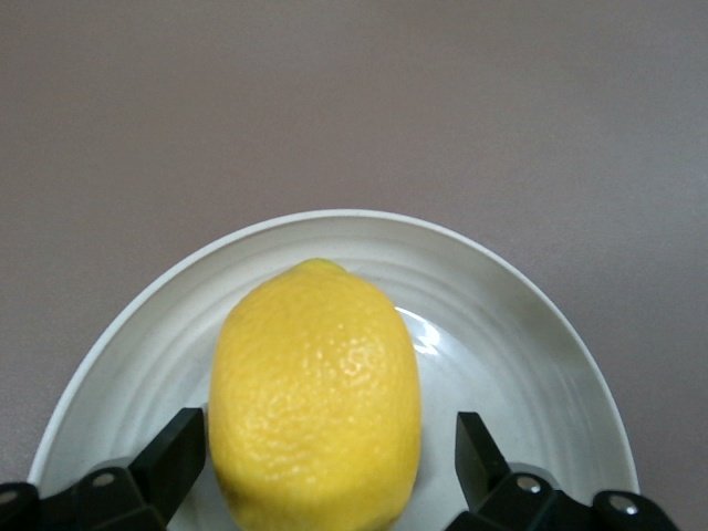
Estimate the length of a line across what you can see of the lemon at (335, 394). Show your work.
True size ≈ 5.6 cm
Opposite edges: (209, 394), (419, 394)
Apparent size = 419 - 209 = 210 px
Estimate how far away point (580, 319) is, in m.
0.198
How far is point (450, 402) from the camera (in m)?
0.164
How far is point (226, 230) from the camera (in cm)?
17.8
